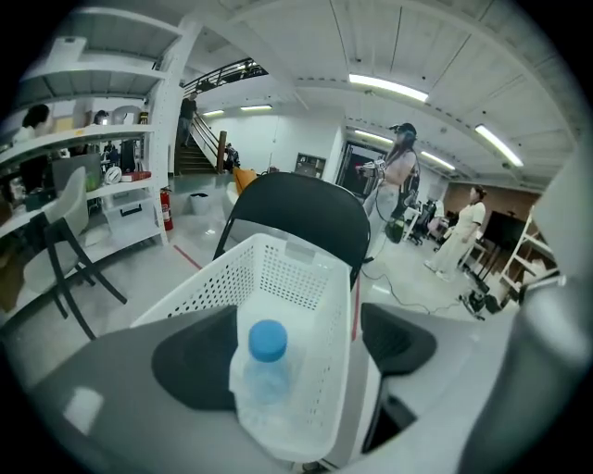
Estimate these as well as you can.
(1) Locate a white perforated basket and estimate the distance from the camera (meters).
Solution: (x=278, y=278), 0.40 m
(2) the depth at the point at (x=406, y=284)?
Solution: approximately 1.36 m
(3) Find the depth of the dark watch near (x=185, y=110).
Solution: no dark watch visible
